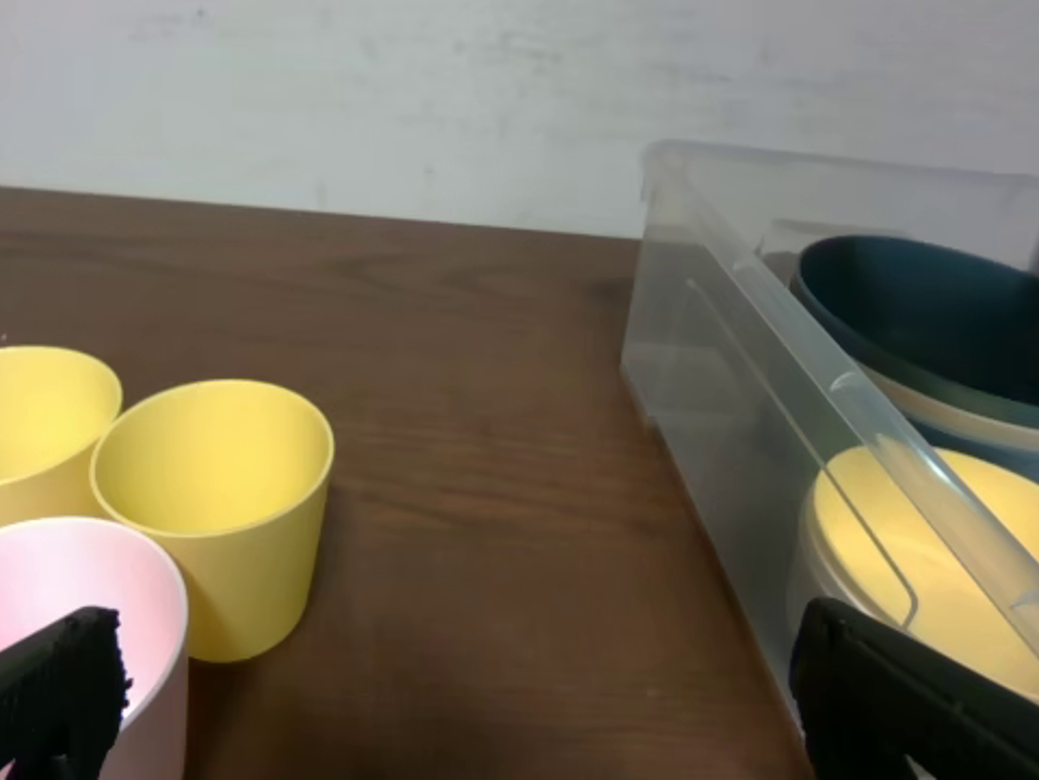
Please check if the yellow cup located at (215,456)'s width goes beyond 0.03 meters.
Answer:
Yes.
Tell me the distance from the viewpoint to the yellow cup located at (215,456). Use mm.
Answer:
274 millimeters.
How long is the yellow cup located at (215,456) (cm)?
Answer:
9.5 centimeters.
